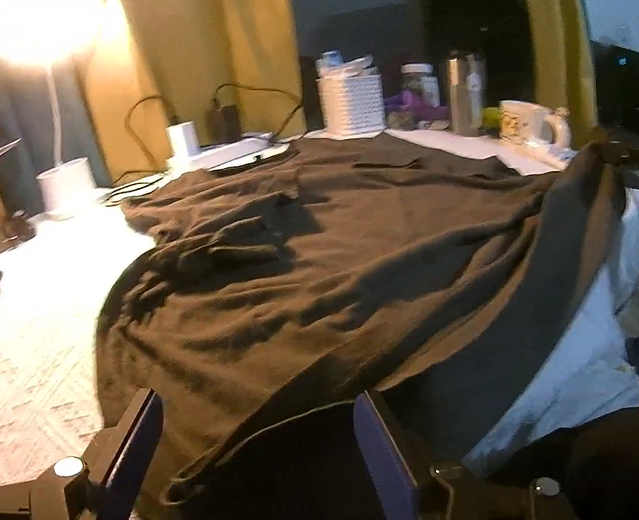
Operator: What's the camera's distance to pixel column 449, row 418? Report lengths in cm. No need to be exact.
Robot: 15
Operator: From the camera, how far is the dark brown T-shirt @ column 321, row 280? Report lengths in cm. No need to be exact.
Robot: 24
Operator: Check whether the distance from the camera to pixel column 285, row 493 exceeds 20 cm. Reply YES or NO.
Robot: NO
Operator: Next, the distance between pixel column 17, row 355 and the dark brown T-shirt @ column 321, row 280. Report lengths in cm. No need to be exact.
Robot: 24
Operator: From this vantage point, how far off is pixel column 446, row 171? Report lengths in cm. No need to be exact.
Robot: 44
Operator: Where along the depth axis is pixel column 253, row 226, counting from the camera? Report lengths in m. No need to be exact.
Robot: 0.28
